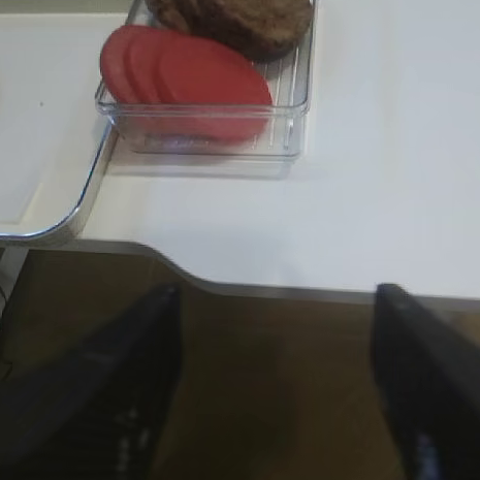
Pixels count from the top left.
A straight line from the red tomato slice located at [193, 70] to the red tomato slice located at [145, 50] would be 1.4 in long.
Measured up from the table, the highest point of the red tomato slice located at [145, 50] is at 2.1 in.
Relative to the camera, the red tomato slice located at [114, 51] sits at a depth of 13.0 in.
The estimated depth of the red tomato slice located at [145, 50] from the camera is 13.1 in.
